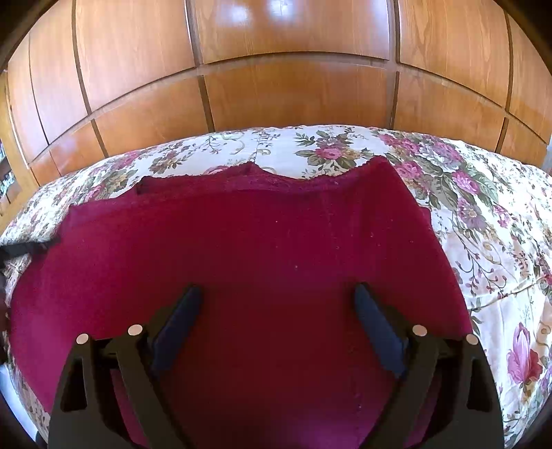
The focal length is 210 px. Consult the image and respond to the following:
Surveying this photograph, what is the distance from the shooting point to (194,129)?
0.418m

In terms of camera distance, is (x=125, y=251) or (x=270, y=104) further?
(x=270, y=104)

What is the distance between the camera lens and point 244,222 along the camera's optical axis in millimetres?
145

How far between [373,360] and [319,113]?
41.7 cm

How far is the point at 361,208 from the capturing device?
0.141 m

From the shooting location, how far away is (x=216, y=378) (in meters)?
0.087

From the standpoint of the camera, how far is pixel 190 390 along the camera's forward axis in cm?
8.2

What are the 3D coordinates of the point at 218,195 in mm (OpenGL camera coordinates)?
(-46, 29, -166)

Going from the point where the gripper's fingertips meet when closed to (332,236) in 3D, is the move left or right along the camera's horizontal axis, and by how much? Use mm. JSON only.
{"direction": "right", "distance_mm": 35}

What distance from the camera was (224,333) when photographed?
0.103 metres

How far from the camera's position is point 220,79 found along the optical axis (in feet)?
1.095

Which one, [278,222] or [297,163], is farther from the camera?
[297,163]

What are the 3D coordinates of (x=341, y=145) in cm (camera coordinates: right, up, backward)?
(8.9, 11.6, -26.0)

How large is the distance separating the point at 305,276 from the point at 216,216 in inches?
3.11

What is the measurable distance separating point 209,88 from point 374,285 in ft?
1.451

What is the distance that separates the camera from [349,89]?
32.5 cm

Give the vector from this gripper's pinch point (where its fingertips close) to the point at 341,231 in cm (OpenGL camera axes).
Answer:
(4.1, 3.7, -0.4)

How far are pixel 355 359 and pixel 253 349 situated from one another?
5.2cm

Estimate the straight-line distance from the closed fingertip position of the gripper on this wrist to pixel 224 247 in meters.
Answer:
0.043

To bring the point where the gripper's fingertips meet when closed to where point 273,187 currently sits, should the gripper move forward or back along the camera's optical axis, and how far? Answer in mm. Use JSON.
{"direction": "forward", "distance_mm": 34}

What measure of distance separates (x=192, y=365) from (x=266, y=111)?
42.7 cm

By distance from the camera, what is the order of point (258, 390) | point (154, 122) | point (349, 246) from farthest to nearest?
point (154, 122) > point (349, 246) > point (258, 390)

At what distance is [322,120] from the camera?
0.380 metres

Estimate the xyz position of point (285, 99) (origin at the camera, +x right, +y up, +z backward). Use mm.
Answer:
(20, 257, -357)

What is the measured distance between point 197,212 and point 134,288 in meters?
0.077

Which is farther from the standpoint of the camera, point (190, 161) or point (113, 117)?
point (113, 117)

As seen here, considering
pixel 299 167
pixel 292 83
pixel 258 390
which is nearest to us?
pixel 258 390
